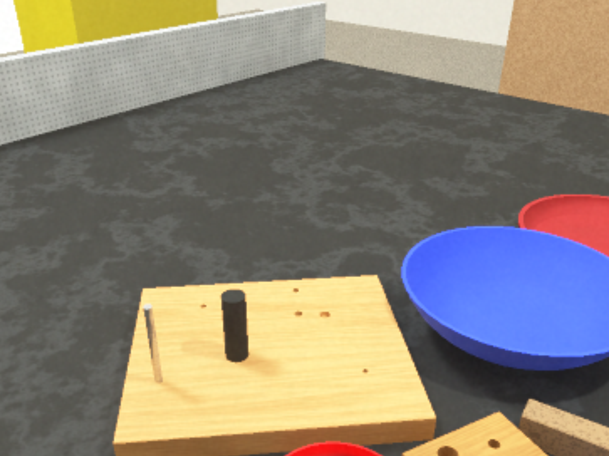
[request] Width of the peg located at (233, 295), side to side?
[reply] 0.6in.
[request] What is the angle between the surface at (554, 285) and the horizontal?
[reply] 39°.
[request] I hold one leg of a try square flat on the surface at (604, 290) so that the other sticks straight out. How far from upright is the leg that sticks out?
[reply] 52°.
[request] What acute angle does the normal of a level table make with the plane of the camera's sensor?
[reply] 28°.
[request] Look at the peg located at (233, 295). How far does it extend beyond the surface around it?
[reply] 1.9in.
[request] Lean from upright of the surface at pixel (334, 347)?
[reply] 90°.
